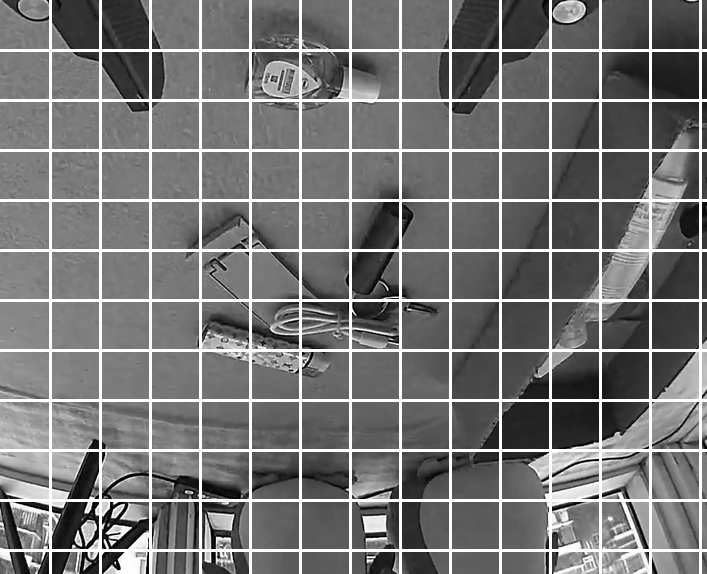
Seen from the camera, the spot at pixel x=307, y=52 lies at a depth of 17 cm.
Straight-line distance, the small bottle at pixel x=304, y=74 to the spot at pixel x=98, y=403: 29 cm.
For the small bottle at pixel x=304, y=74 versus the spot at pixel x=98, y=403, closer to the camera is the small bottle at pixel x=304, y=74.
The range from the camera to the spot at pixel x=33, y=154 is 18 cm.
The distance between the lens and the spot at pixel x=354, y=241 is 25 cm.
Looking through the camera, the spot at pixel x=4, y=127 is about 17 cm away.
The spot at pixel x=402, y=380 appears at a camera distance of 34 cm.
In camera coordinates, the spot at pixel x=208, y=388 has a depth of 32 cm.
